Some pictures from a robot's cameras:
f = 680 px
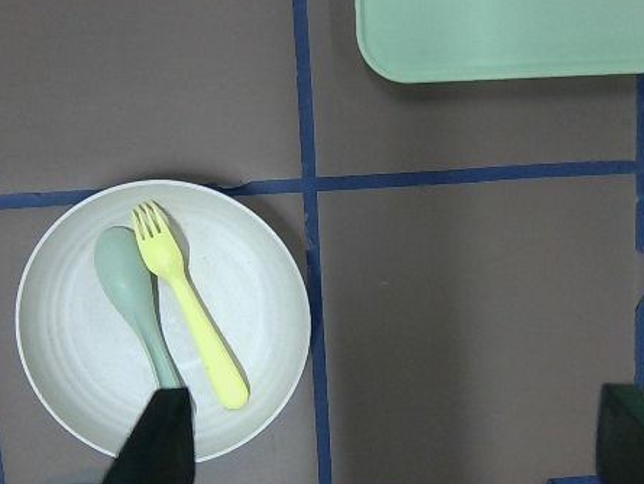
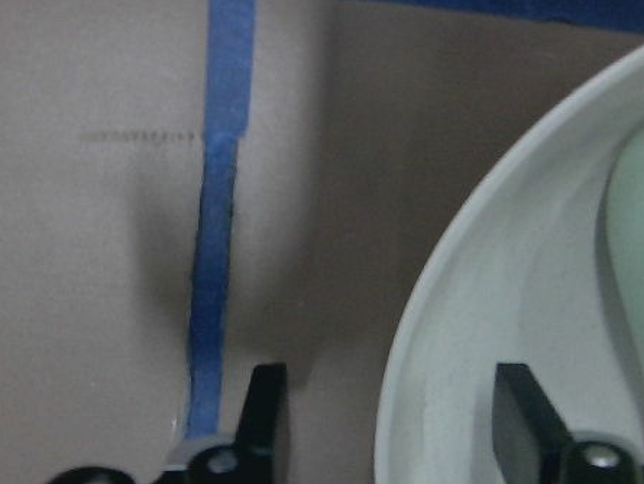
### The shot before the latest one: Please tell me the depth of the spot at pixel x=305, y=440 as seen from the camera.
50.4 cm or so.

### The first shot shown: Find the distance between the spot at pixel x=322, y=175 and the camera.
Its depth is about 47.7 cm.

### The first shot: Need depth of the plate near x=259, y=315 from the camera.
Close to 48.7 cm.

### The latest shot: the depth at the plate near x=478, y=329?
Its depth is about 16.4 cm.

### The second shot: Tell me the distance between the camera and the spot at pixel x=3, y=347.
It's 17.3 cm away.

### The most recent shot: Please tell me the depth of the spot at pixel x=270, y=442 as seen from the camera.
The camera is 12.0 cm from the spot at pixel x=270, y=442.

